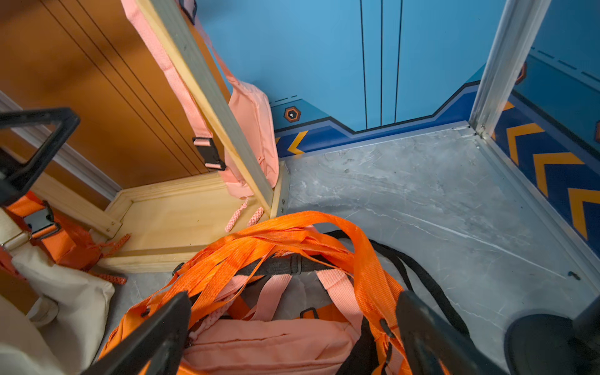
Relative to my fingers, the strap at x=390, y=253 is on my right.
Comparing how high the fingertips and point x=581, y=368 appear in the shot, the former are higher.
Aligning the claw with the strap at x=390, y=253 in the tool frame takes 16.7 centimeters to the right and 17.7 centimeters down.
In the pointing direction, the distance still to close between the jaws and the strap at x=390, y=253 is 21.5 centimeters.
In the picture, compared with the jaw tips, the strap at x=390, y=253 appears higher.
